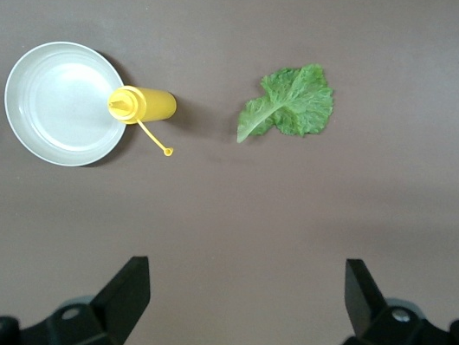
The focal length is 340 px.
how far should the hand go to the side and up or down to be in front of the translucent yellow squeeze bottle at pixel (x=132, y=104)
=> 0.155 m to the left, then 0.080 m up
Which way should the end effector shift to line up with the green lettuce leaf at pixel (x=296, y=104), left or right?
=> right
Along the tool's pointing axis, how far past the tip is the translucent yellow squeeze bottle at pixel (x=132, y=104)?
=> about 0.252 m
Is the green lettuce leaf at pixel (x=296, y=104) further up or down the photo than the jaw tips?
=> up
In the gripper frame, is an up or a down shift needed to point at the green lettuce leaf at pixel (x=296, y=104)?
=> up
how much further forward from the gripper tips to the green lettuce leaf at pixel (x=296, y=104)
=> about 0.381 m
